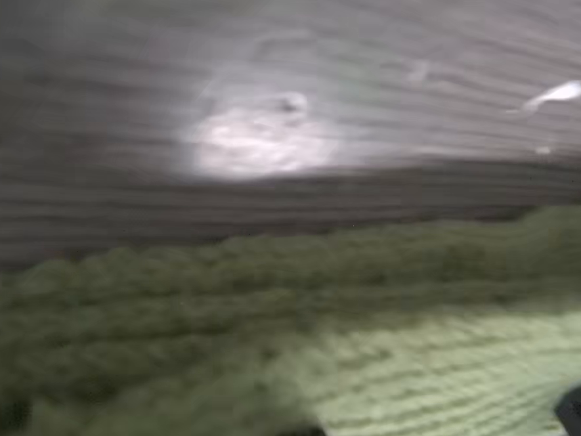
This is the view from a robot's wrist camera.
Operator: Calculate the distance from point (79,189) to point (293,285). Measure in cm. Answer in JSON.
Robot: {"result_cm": 4.4}
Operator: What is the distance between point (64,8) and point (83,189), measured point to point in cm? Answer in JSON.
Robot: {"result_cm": 2.5}
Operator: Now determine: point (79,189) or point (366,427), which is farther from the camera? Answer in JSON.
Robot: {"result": "point (366,427)"}
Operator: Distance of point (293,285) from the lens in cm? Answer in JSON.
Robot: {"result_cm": 9.1}
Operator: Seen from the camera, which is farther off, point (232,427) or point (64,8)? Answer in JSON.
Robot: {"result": "point (232,427)"}
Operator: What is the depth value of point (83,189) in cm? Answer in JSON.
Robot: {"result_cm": 6.8}
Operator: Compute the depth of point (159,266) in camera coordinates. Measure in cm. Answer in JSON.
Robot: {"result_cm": 7.9}
